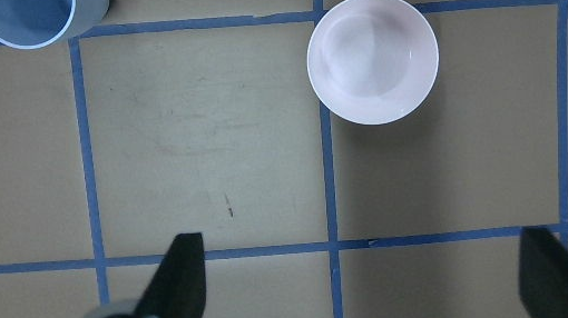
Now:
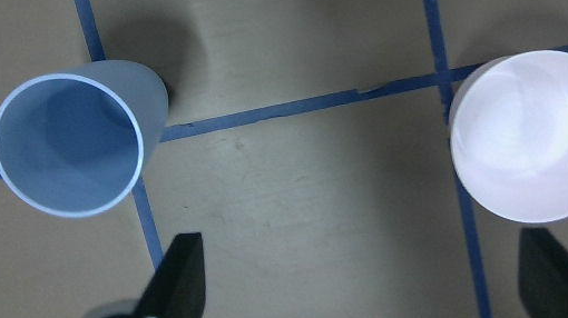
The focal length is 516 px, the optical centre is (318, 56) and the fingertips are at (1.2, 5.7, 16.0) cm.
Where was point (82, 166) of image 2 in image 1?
[33, 30]
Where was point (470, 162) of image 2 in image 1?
[326, 80]
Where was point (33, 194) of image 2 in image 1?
out of view
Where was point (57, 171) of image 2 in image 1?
[15, 26]
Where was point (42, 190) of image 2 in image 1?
[0, 29]
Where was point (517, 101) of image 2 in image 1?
[371, 40]
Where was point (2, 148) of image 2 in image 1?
out of view
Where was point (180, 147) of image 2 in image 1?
[114, 41]
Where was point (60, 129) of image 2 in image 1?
[23, 2]
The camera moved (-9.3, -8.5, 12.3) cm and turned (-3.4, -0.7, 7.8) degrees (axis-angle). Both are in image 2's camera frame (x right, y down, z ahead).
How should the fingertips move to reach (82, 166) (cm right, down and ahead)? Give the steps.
In image 1: (33, 30)
Lens distortion: small
With the camera's turn undone = (33, 30) rotated by (3.4, 0.7, -7.8) degrees = (37, 38)
Shift in y = 38 - 166 = -128 px
Pixels from centre = 38 - 56 = -18 px
Depth = (focal length * move down - pixels from centre * move ahead) / shift = (516 * (-8.5) - (-18) * 12.3) / (-128) = (-4386 - (-221.4)) / (-128) = -4164.6 / (-128) = 32.5 cm
Right of the camera = (x - centre x) * depth / focal length = (82 - 318) * 32.5 / 516 = -14.9 cm
Down from the camera = (y - centre y) * depth / focal length = (166 - 56) * 32.5 / 516 = 6.9 cm
Offset = (right, down, depth) - fingertips = (-14.9, 6.9, 32.5) - (1.2, 5.7, 16.0) = (-16.1, 1.2, 16.5) cm
Would the fingertips close on that exact spot? no
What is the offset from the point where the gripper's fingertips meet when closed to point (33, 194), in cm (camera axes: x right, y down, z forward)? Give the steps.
In image 1: out of view, so can't triangulate
Depth ≈ 27.7 cm
Right of the camera = (x - centre x) * depth / focal length = (33 - 318) * 27.7 / 516 = -15.3 cm
Down from the camera = (y - centre y) * depth / focal length = (194 - 56) * 27.7 / 516 = 7.4 cm
Offset = (right, down, depth) - fingertips = (-15.3, 7.4, 27.7) - (1.2, 5.7, 16.0) = (-16.5, 1.7, 11.7) cm
Would the fingertips close on that exact spot? no
